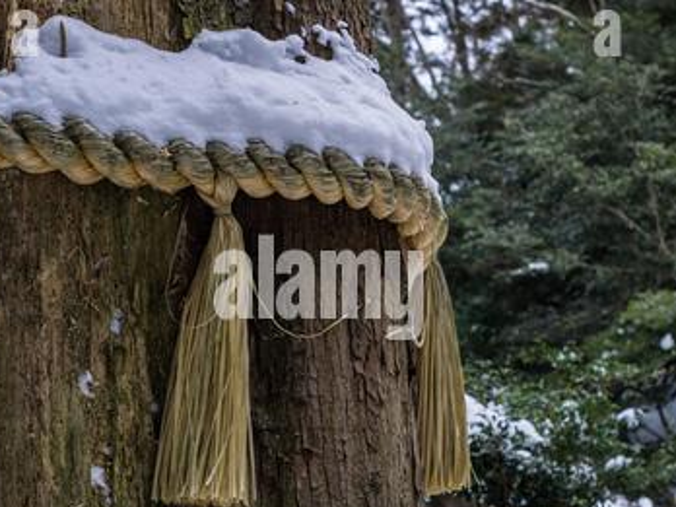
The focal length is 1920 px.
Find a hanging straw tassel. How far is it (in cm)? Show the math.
Position in the image: (210, 383)
Edges: (202, 504), (226, 177)
Size in pixels = sqrt((226 - 202)**2 + (504 - 177)**2) = 328 px
True size ~ 49.0 cm
Depth = focal length * true size / size in pixels = 1920 * 49.0 / 328 = 286.8 cm
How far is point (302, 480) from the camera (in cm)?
292.5
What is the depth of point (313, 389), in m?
2.966
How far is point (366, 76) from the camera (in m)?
3.134
